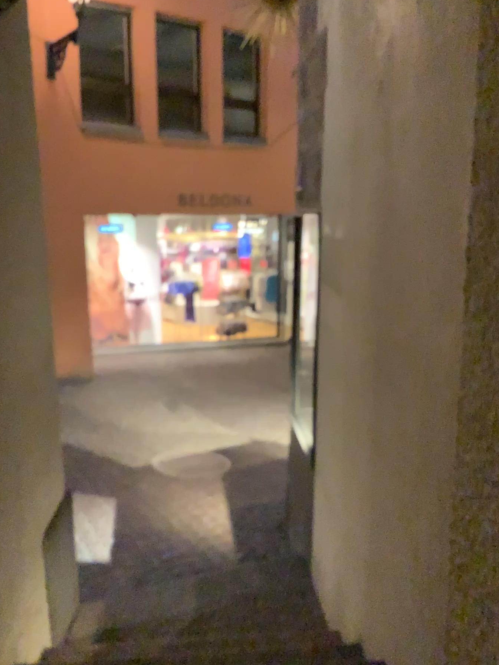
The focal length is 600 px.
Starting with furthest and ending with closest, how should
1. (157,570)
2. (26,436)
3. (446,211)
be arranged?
(157,570) → (26,436) → (446,211)

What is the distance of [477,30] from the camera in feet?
3.83

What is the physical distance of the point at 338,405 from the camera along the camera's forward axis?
2.67 metres

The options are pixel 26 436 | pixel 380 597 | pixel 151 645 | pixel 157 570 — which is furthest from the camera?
pixel 157 570

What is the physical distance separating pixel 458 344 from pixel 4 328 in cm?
149

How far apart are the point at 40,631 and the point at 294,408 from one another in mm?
2163

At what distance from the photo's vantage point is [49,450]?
2635 millimetres

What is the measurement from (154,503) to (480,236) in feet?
12.8

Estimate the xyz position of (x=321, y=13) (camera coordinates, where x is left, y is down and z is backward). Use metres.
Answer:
(-0.35, -1.57, -2.93)

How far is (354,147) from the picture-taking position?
7.81 feet

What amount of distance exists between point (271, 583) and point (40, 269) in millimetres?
2131

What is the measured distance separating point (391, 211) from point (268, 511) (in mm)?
3204

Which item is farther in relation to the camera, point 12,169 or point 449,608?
point 12,169

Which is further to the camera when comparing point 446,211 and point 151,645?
point 151,645

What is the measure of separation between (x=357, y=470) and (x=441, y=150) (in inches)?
54.6

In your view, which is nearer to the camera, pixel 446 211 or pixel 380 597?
pixel 446 211

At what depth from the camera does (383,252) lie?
195cm

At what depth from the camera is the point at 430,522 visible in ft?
5.06

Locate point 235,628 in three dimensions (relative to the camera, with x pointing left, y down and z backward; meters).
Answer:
(0.07, 1.42, -2.89)

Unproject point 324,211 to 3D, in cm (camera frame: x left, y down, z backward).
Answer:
(-34, -56, -274)

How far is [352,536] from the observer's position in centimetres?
249

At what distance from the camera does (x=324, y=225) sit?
2.76 m

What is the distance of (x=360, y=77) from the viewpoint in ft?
7.25
